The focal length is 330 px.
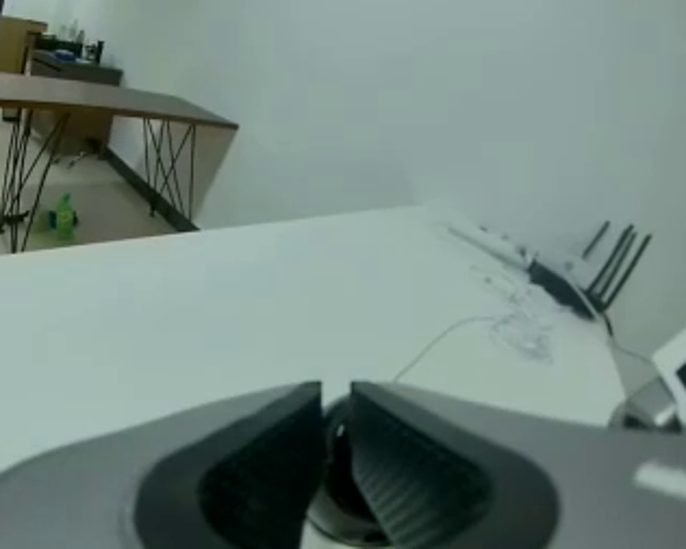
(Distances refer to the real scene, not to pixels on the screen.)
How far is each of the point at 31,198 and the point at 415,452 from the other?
2.246 m

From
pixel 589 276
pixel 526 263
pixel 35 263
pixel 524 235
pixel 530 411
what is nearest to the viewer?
pixel 35 263

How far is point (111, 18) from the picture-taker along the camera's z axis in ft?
5.885

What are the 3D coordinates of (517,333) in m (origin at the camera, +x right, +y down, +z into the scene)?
(0.266, 0.094, 0.476)

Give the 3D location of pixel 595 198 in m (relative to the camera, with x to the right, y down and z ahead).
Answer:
(0.720, -0.192, 0.790)

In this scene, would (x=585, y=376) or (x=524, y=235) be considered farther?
(x=524, y=235)

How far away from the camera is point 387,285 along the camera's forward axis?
47.4 centimetres

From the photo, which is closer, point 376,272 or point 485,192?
point 376,272

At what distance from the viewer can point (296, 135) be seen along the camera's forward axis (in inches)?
48.19

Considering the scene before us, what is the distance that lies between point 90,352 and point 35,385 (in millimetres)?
46

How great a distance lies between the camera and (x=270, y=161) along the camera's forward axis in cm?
131.1

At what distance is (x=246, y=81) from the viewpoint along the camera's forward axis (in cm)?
128.3

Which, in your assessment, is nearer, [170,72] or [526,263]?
[526,263]

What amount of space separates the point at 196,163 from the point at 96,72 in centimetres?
131.7

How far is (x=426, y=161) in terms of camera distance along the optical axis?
100.6 cm

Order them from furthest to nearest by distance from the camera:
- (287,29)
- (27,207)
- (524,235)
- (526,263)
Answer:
(27,207) → (287,29) → (524,235) → (526,263)

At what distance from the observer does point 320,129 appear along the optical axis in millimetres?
1165

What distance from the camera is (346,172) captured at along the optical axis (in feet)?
3.785

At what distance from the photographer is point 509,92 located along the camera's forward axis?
2.724ft

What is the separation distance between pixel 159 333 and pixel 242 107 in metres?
1.385

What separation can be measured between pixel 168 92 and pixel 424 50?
59.30 inches

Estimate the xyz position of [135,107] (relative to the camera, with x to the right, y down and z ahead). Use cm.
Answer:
(-80.2, -62.7, 101.6)

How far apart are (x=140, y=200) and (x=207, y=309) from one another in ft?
6.587
